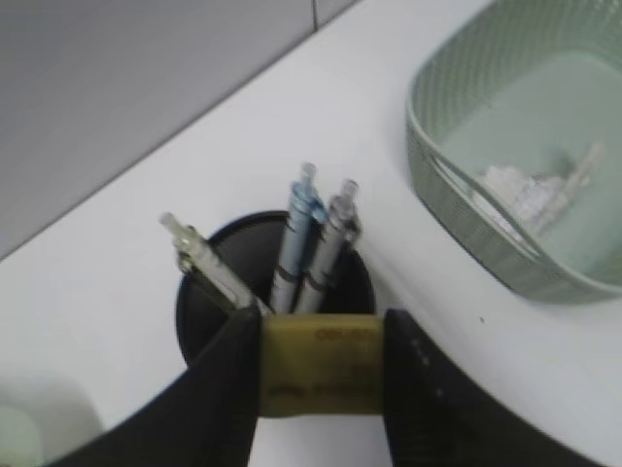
**is the camera less than 600 millimeters away from the spot at column 64, row 277
Write 1 for yes and 0 for no.**
1

**Depth reading at the flat yellow-brown rectangular eraser at column 321, row 366? Roughly is fine.**
Approximately 108 millimeters.

**depth from camera for the spot at column 196, row 143
Roughly is fine.**
Approximately 344 millimeters.

**which one is more distant the spot at column 23, row 422 or the spot at column 192, row 312**
The spot at column 23, row 422.

